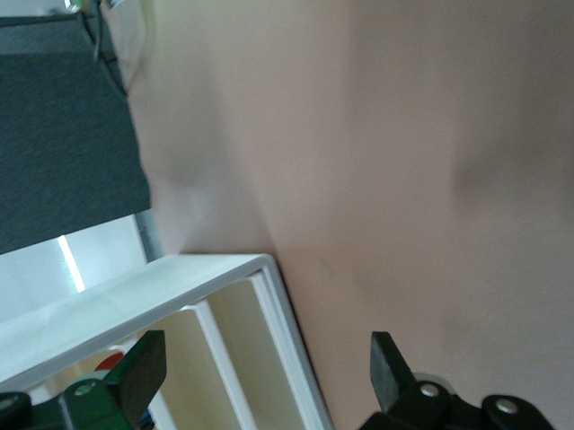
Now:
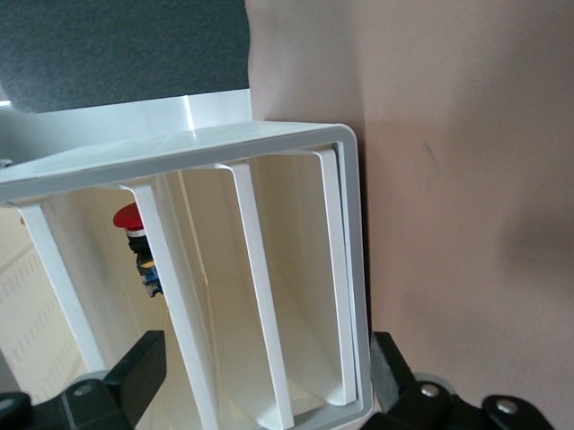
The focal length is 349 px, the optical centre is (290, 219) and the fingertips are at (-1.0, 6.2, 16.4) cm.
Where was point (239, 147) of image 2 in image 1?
[200, 289]
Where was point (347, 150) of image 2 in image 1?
[270, 270]
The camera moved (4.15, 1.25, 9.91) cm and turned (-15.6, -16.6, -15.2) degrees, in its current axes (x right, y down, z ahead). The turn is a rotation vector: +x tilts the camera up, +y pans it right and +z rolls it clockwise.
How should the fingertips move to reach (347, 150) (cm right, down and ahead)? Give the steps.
In image 1: (270, 270)
Lens distortion: small
Corrected for the turn = (270, 270) rotated by (15.6, 16.6, 15.2) degrees = (372, 181)
Shift in y = 181 - 150 = 31 px
Pixels from centre = 181 - 219 = -38 px
Depth = (focal length · move down - pixels from centre · move ahead) / shift = (349 · 1.25 - (-38) · 9.91) / 31 = (436.25 - (-376.58)) / 31 = 812.83 / 31 = 26.2 cm
Right of the camera = (x - centre x) · depth / focal length = (347 - 290) · 26.2 / 349 = 4.3 cm
Down from the camera = (y - centre y) · depth / focal length = (150 - 219) · 26.2 / 349 = -5.2 cm
From the fingertips = (right, down, depth) - fingertips = (4.3, -5.2, 26.2) - (-1.0, 6.2, 16.4) = (5.3, -11.4, 9.8) cm
Between the fingers? no
